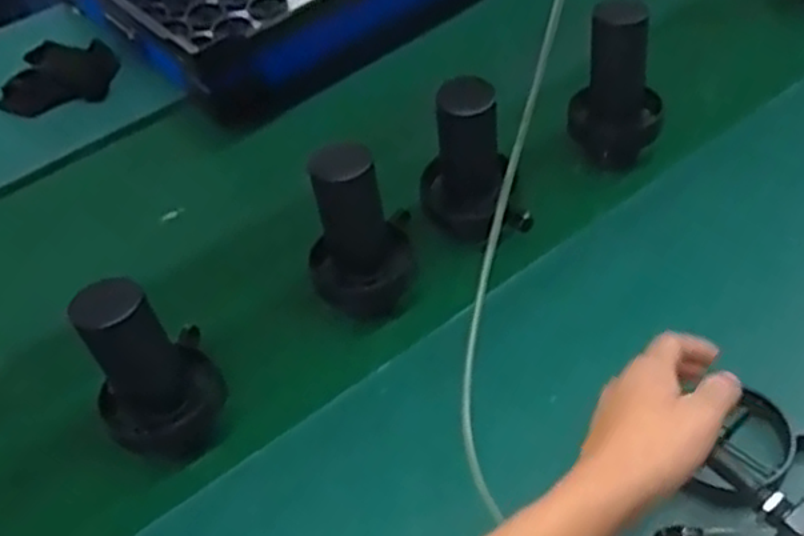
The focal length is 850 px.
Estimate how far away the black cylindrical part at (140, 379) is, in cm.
67.9
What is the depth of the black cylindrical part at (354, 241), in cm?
77.0
